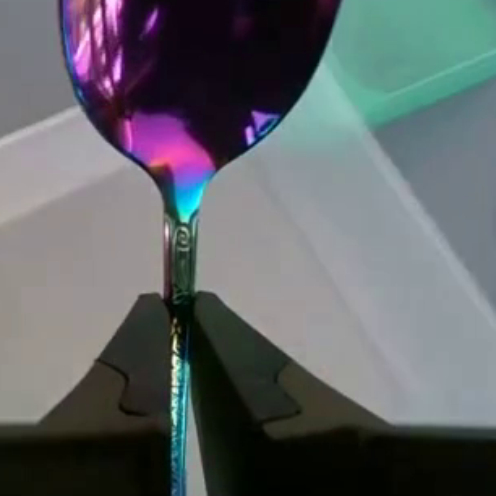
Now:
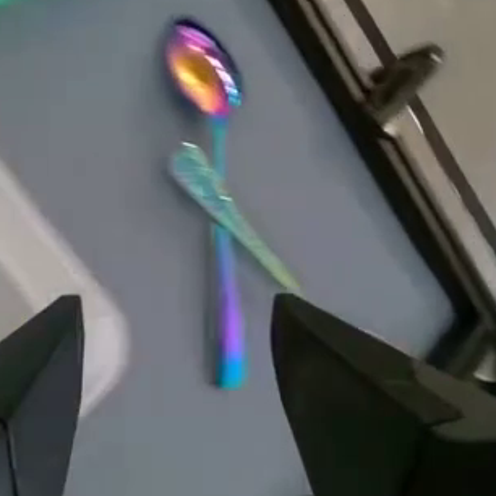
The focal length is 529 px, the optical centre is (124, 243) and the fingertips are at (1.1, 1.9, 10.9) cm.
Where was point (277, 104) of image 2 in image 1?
out of view
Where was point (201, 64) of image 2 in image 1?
out of view
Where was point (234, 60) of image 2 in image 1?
out of view
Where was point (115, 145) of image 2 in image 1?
[489, 258]
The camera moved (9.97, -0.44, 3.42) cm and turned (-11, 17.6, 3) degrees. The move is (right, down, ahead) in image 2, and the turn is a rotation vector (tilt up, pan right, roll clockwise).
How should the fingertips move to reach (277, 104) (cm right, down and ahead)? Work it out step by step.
Match in image 1: out of view, so can't triangulate
Depth by eye: about 31.3 cm
Right of the camera = (x - centre x) * depth / focal length = (277 - 124) * 31.3 / 529 = 9.1 cm
Down from the camera = (y - centre y) * depth / focal length = (104 - 243) * 31.3 / 529 = -8.2 cm
From the fingertips = (right, down, depth) - fingertips = (9.1, -8.2, 31.3) - (1.1, 1.9, 10.9) = (8.0, -10.1, 20.4) cm
Between the fingers? no
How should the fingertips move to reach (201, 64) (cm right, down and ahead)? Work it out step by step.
Match in image 1: out of view, so can't triangulate
Depth by eye: about 28.9 cm
Right of the camera = (x - centre x) * depth / focal length = (201 - 124) * 28.9 / 529 = 4.2 cm
Down from the camera = (y - centre y) * depth / focal length = (64 - 243) * 28.9 / 529 = -9.8 cm
From the fingertips = (right, down, depth) - fingertips = (4.2, -9.8, 28.9) - (1.1, 1.9, 10.9) = (3.1, -11.7, 18.0) cm
Between the fingers? no
